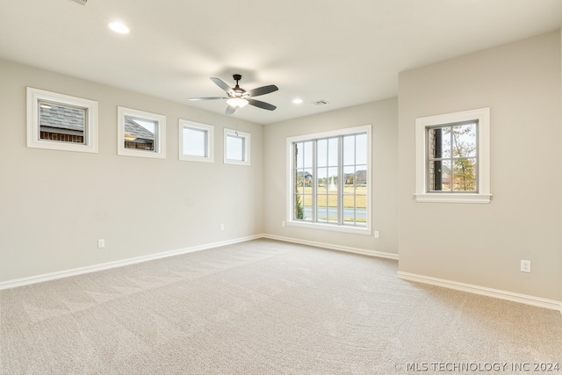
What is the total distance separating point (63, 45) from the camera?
3176 mm

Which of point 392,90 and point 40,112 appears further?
point 392,90

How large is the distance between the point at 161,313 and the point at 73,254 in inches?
85.3

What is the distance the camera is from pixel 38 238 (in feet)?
12.3

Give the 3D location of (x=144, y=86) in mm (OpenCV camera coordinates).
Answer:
(-2162, -1599, 4473)

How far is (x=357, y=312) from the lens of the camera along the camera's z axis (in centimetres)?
285

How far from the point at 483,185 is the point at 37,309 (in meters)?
5.02

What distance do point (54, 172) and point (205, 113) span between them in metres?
2.77

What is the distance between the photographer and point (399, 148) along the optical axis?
12.9 ft

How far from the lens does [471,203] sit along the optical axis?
3354mm

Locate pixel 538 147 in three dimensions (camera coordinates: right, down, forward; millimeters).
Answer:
(2704, -424, 2963)

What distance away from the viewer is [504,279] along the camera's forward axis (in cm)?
316

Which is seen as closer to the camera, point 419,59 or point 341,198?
point 419,59

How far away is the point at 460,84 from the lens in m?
3.43

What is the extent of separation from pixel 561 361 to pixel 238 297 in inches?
110

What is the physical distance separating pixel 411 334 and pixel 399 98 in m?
2.94

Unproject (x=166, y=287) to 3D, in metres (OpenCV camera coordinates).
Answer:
(-1.44, 1.26, 3.55)

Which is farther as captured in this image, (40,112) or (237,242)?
(237,242)

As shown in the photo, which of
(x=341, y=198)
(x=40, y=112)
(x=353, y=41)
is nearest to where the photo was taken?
(x=353, y=41)

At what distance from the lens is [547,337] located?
234cm

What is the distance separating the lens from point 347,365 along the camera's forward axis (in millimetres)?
1995

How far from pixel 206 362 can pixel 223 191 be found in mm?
4316

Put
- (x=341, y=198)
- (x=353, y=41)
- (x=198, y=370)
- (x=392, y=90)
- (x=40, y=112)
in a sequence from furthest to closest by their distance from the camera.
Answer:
1. (x=341, y=198)
2. (x=392, y=90)
3. (x=40, y=112)
4. (x=353, y=41)
5. (x=198, y=370)
